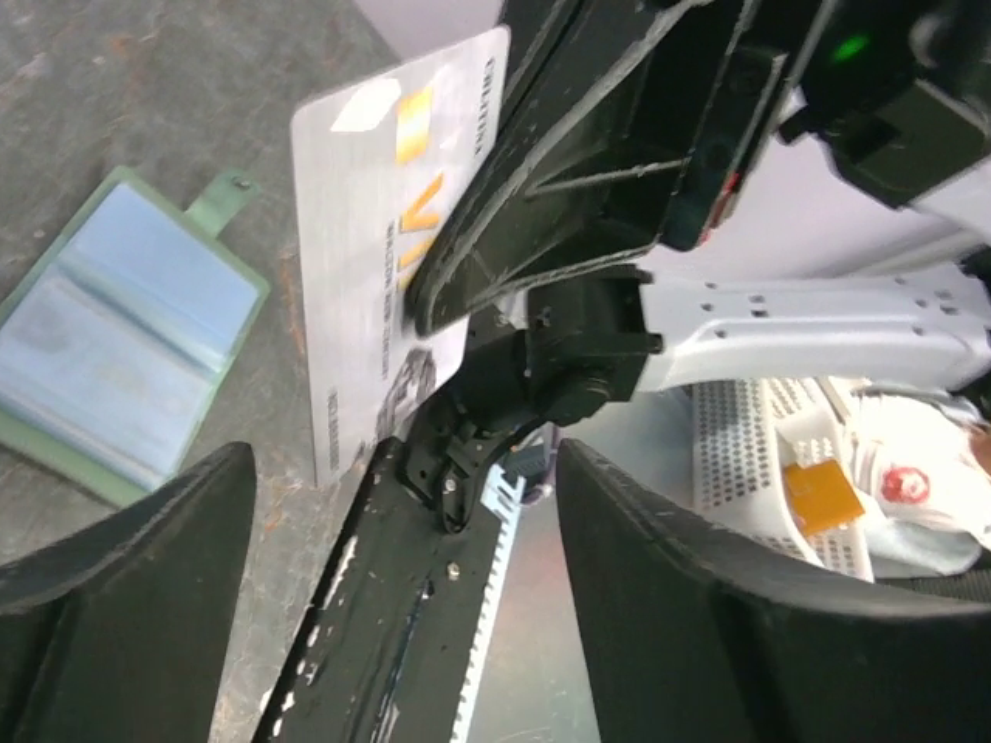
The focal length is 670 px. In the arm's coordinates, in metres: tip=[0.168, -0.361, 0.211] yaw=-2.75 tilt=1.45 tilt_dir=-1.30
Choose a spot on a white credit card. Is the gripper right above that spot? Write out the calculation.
White credit card: at (394, 135)
Spot straight below the gripper: (85, 597)
Error right in the picture ≈ -0.043 m (measured parallel to the ground, though from here the point appears right of the landing spot)
Error up in the picture ≈ 0.029 m
Picture right, in the arm's axes = (cos(yaw), sin(yaw)) = (cos(-2.75), sin(-2.75)) = (-0.924, -0.382)
Picture up, in the arm's axes = (-sin(yaw), cos(yaw)) = (0.382, -0.924)
Move = error right × picture right + error up × picture up = -0.043 × (-0.924, -0.382) + 0.029 × (0.382, -0.924) = (0.051, -0.010) m
New position = tip + move = (0.168, -0.361) + (0.051, -0.010) = (0.219, -0.371) m
Distance to move = √(0.051² + (-0.010)²) = 0.052 m
Lined up (within 0.02 m)? 0.052 ≥ 0.02, so no
